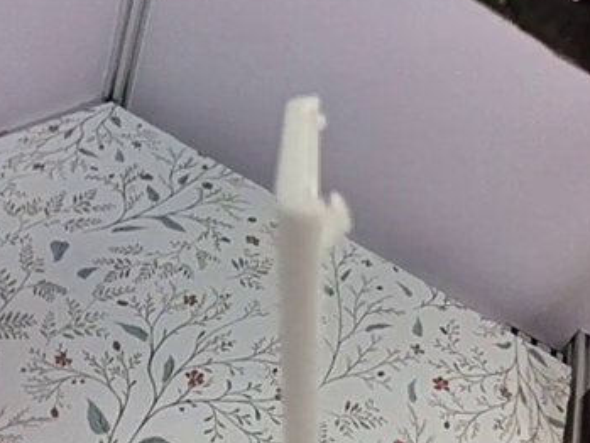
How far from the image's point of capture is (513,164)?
0.63 metres

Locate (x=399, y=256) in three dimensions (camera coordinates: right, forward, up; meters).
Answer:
(0.136, 0.743, -0.045)

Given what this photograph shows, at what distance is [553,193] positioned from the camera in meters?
0.63

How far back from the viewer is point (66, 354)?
0.42 meters

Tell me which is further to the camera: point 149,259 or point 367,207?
point 367,207

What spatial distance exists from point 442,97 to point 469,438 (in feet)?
1.23

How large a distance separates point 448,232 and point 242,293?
29.0 centimetres

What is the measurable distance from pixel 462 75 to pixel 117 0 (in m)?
0.47

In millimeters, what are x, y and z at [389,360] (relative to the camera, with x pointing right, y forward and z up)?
(90, 533, -133)

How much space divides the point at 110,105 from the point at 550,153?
579mm

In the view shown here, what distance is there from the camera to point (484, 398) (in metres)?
0.53

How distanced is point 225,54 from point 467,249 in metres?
0.40

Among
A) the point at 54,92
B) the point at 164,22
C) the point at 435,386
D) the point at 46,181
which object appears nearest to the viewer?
the point at 435,386

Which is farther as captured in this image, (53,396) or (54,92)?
(54,92)

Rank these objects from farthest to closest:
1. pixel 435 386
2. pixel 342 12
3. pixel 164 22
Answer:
pixel 164 22
pixel 342 12
pixel 435 386

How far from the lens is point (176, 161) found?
70.6 cm

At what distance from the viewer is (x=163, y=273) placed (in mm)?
535

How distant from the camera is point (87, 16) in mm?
695

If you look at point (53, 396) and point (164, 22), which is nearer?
point (53, 396)

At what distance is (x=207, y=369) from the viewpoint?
45.7 cm

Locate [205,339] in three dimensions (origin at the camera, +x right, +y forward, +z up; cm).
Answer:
(-7.7, 48.5, -10.1)

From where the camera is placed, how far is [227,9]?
0.71 m

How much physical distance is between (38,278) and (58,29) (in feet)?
1.16
